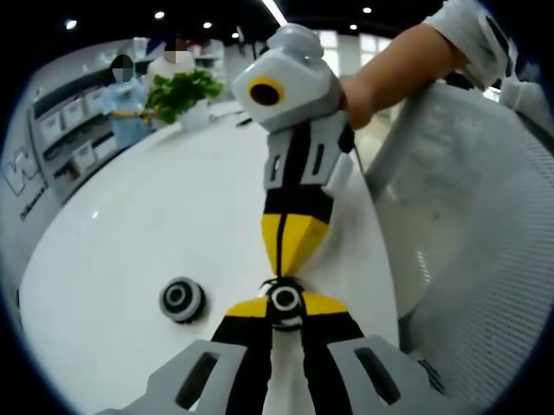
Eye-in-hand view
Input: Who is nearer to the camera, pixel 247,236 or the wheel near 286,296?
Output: The wheel near 286,296 is the nearer one.
